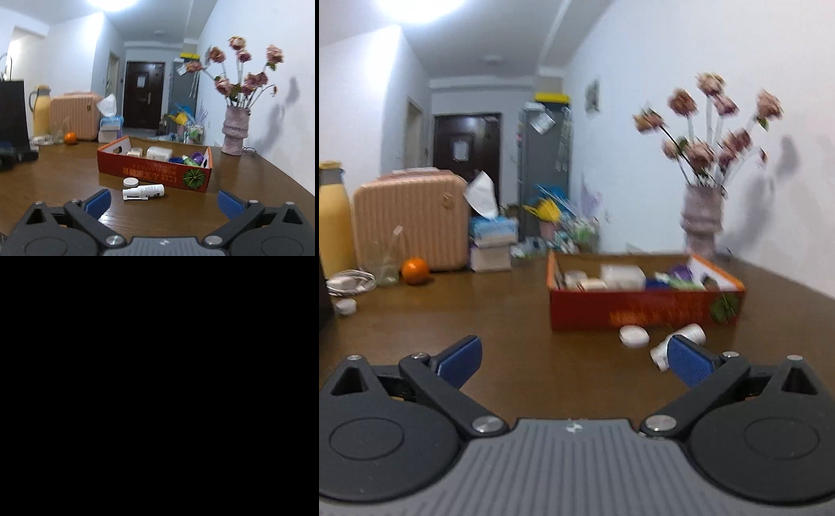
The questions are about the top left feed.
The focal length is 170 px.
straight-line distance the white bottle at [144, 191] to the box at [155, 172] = 81 mm
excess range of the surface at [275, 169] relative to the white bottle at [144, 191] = 233 mm
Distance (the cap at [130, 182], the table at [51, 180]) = 238 mm
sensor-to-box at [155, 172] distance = 431 mm
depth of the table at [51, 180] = 397 mm
